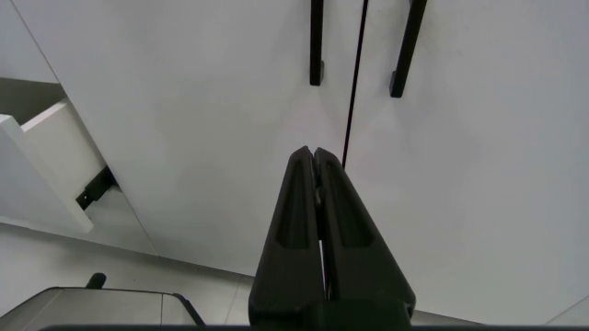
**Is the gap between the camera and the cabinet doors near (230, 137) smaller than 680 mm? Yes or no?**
Yes

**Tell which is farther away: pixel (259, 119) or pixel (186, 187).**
Pixel (186, 187)

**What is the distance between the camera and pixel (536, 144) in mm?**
300 mm

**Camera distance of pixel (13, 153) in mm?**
377 mm

